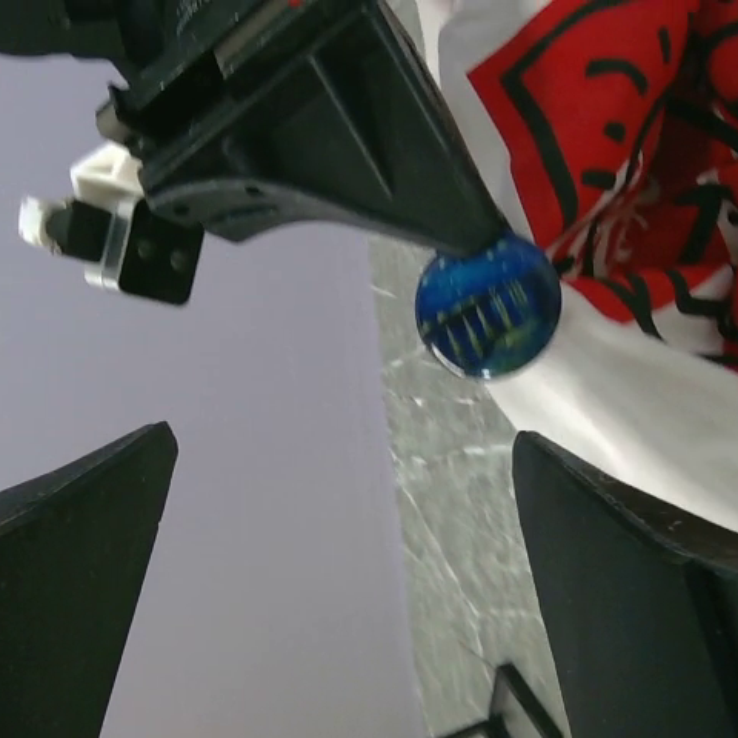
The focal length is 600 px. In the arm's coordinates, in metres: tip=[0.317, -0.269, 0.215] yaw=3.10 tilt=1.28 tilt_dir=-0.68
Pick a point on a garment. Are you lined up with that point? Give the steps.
Garment: at (714, 211)
Spot straight below the gripper: (567, 415)
Offset right in the picture ≈ -0.041 m (measured in the arm's xy plane; from this camera angle, the point appears right of the landing spot)
Offset up in the picture ≈ 0.056 m
Picture right, in the arm's axes = (cos(yaw), sin(yaw)) = (cos(3.10), sin(3.10)) = (-0.999, 0.042)
Picture up, in the arm's axes = (-sin(yaw), cos(yaw)) = (-0.042, -0.999)
Move = offset right * picture right + offset up * picture up = -0.041 * (-0.999, 0.042) + 0.056 * (-0.042, -0.999) = (0.039, -0.058) m
Target = tip + move = (0.317, -0.269) + (0.039, -0.058) = (0.356, -0.327) m
Distance to move = sqrt(0.039^2 + (-0.058)^2) = 0.070 m
Lined up (within 0.02 m)? 0.070 >= 0.02, so no
